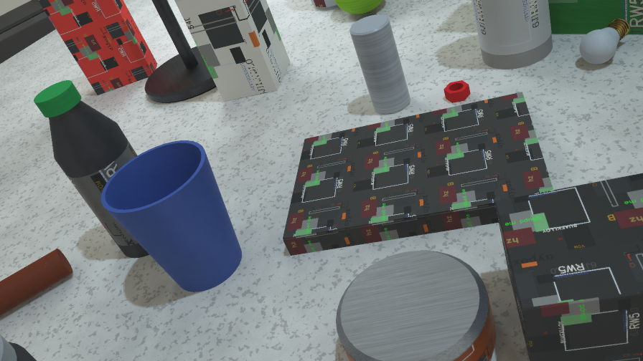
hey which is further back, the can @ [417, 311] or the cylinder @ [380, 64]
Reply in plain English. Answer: It's the cylinder.
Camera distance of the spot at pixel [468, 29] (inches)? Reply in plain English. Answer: 24.8 inches.
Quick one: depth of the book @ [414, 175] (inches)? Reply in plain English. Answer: It's roughly 17.2 inches from the lens.
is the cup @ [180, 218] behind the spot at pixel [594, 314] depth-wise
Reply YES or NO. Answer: YES
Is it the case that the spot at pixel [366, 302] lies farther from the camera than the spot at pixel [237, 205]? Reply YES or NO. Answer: NO
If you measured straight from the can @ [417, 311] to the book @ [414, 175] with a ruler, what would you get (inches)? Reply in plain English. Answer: Looks like 5.6 inches.
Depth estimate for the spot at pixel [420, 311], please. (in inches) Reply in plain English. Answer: I'd say 12.4 inches.
